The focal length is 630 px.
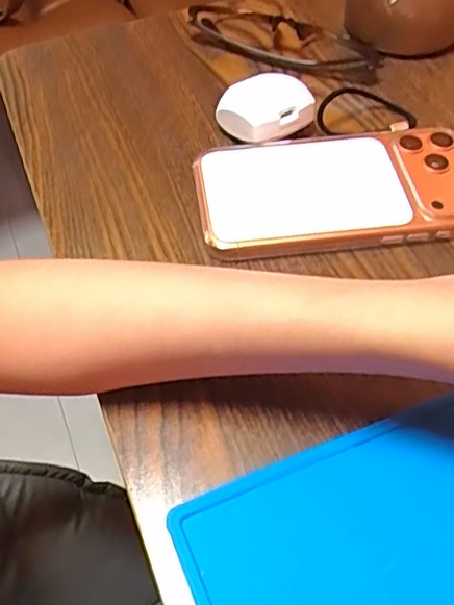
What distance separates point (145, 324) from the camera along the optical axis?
25.6 centimetres

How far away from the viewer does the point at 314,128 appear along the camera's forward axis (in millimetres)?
405

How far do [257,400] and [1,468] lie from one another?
0.27 meters

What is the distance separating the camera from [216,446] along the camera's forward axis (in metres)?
0.29

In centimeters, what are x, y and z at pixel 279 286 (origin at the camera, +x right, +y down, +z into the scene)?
(2.1, -0.6, 25.6)

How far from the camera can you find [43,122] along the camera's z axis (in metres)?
0.42

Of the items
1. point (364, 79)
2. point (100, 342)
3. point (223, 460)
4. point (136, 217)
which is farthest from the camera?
point (364, 79)

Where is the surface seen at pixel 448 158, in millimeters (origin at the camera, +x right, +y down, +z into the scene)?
(131, -86, 381)

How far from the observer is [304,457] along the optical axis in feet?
0.93

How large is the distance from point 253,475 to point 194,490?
0.03 m

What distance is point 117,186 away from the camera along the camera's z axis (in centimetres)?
37.6

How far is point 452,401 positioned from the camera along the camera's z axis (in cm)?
30.2

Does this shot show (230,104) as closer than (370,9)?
Yes

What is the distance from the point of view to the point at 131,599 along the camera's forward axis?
52.1 cm

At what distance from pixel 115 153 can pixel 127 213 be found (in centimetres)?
5.6

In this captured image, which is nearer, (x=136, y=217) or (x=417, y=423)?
(x=417, y=423)

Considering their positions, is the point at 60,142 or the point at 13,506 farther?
the point at 13,506

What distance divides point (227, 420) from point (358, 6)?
1.064ft

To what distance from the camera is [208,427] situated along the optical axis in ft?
0.96

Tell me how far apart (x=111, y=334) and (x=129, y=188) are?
14.6 centimetres

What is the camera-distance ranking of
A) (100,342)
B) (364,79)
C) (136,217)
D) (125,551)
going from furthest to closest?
(125,551)
(364,79)
(136,217)
(100,342)

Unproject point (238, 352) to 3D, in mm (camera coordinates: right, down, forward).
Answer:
(5, 20, 253)

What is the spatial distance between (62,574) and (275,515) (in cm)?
28.1
